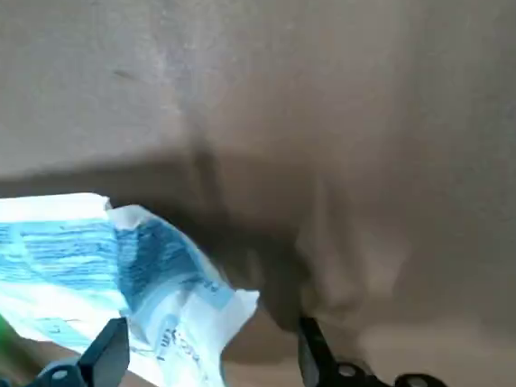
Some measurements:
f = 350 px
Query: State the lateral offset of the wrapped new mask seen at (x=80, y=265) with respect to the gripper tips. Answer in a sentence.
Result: The side offset from the fingertips to the wrapped new mask seen at (x=80, y=265) works out to 4.8 cm to the left.
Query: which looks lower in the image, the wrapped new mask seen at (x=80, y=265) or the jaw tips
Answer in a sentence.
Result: The jaw tips are lower in the image.
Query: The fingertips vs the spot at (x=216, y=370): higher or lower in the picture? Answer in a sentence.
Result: In the picture, the fingertips appear higher than the spot at (x=216, y=370).
